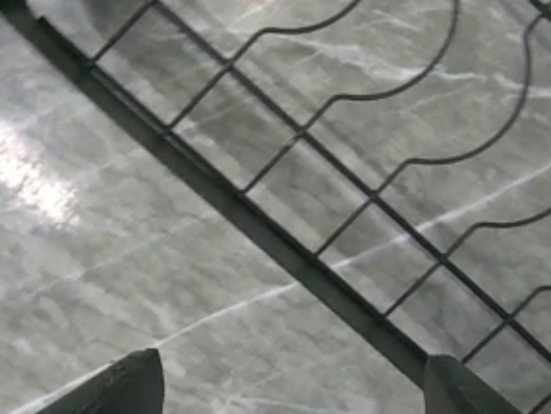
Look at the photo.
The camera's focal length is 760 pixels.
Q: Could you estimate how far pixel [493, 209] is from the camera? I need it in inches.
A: approx. 12.0 in
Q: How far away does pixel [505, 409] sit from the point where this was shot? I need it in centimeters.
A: approx. 10.8 cm
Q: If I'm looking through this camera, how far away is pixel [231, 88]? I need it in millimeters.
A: approx. 304 mm
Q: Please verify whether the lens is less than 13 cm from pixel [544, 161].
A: no
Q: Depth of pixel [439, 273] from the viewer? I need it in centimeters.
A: approx. 30.8 cm
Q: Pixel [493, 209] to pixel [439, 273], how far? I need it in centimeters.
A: approx. 3.4 cm
